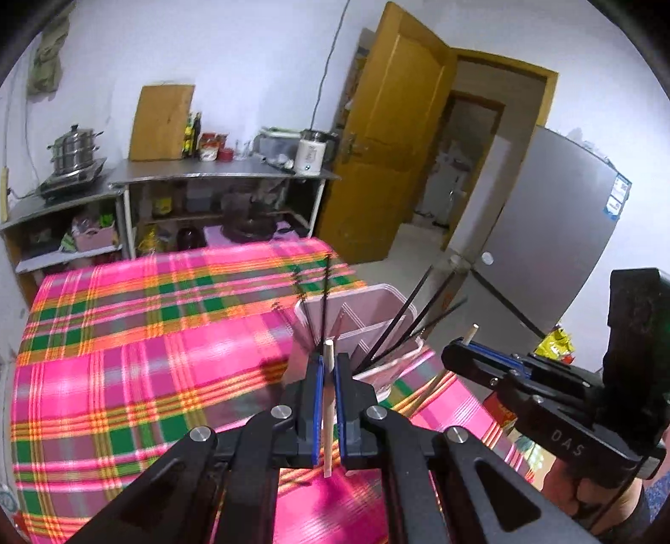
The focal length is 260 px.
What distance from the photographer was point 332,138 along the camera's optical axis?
1257 millimetres

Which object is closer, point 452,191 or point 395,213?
point 395,213

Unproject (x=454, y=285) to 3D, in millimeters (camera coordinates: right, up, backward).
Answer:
(1149, -113, -2329)

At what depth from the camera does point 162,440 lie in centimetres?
21.0

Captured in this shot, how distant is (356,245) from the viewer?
1995 mm

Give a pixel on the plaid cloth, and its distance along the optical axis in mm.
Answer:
(121, 336), 301 mm

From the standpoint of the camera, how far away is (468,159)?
3286 millimetres

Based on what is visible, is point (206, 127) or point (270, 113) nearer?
point (206, 127)

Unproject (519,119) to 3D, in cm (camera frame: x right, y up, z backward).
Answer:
(196.0, 168.6, -190.9)

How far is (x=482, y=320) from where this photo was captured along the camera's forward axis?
1.08 m

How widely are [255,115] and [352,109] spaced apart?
0.58 m

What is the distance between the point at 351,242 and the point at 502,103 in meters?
2.42

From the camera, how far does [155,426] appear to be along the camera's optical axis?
221 mm

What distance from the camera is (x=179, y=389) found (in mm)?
277

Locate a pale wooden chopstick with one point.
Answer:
[328,404]

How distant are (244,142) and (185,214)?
550 millimetres

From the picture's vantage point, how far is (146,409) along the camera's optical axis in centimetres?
23.3

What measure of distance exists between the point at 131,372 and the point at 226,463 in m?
0.34

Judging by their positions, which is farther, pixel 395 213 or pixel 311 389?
pixel 395 213
